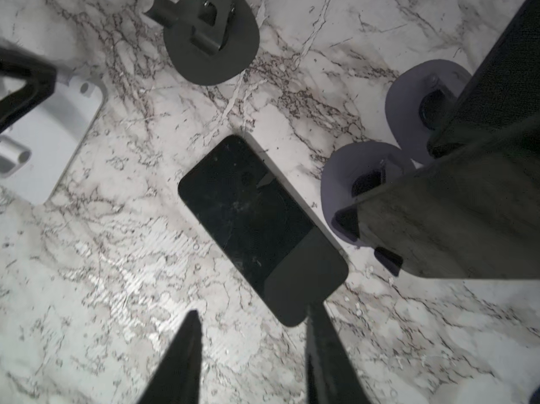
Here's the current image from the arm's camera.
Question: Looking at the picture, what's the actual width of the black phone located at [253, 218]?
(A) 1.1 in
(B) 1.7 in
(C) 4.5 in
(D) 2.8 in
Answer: D

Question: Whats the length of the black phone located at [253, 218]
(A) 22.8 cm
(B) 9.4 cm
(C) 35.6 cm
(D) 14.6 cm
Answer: D

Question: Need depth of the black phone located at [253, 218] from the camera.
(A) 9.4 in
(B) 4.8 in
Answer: A

